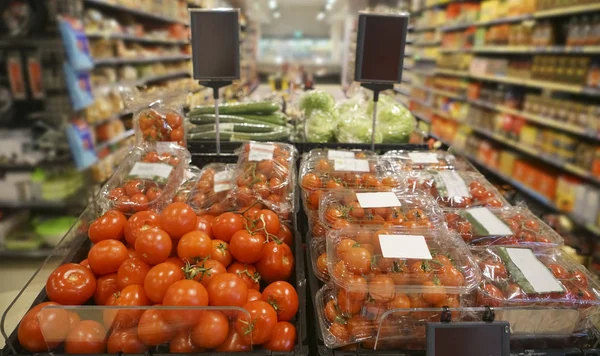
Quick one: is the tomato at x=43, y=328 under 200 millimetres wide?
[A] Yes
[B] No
A

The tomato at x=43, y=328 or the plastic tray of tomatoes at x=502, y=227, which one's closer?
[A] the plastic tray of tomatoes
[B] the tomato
B

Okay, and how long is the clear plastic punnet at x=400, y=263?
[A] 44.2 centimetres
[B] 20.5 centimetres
B

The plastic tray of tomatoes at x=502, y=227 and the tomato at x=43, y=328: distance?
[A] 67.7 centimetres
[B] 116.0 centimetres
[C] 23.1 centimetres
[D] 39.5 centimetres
A

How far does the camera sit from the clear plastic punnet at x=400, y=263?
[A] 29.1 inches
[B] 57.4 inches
A

